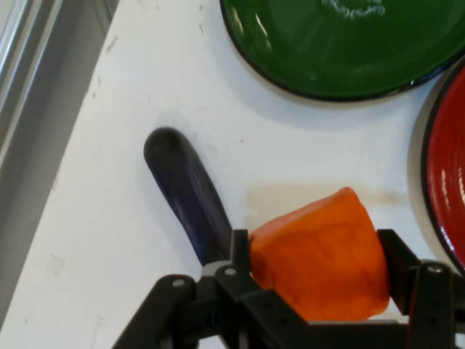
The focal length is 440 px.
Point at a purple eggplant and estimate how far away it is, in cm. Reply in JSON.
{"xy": [185, 193], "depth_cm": 37.1}
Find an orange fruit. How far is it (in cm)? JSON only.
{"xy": [320, 258], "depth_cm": 16.4}
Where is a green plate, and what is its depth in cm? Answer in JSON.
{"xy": [341, 51], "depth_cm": 37.0}
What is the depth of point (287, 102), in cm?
38.7
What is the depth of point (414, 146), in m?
0.35
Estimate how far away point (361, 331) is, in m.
0.11
